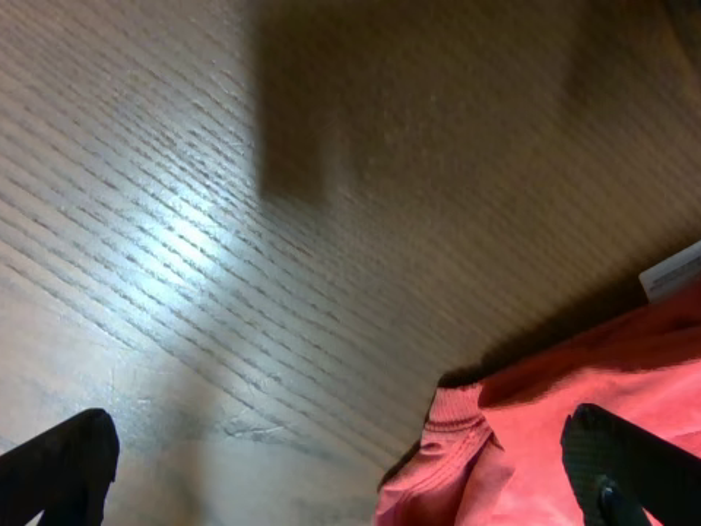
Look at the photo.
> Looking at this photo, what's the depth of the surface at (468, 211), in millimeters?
159 millimeters.
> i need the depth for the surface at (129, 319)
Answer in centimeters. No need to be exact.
17 centimeters.
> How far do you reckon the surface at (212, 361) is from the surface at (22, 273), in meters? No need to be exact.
0.07 meters.
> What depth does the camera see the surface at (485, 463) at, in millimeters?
199 millimeters.
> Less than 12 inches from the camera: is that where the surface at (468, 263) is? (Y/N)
Y.
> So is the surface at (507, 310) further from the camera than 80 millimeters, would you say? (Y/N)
Y.
